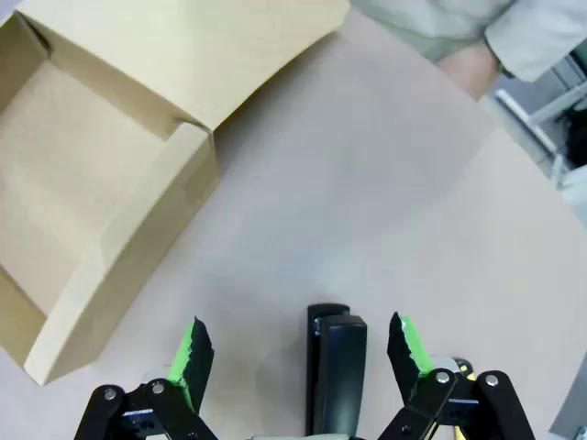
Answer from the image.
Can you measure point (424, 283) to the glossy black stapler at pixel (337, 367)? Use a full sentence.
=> Taking depth into account, point (424, 283) and the glossy black stapler at pixel (337, 367) are 115 millimetres apart.
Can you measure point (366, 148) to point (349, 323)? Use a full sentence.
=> Taking depth into account, point (366, 148) and point (349, 323) are 152 millimetres apart.
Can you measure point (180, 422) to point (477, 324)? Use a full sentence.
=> Taking depth into account, point (180, 422) and point (477, 324) are 276 millimetres apart.
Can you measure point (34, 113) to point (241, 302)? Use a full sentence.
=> Taking depth into account, point (34, 113) and point (241, 302) are 269 millimetres apart.
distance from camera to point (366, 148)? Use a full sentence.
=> Point (366, 148) sits 278 millimetres from the camera.
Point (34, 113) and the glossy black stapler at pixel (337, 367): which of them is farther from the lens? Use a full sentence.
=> In terms of distance to the camera, between point (34, 113) and the glossy black stapler at pixel (337, 367) the larger belongs to point (34, 113).
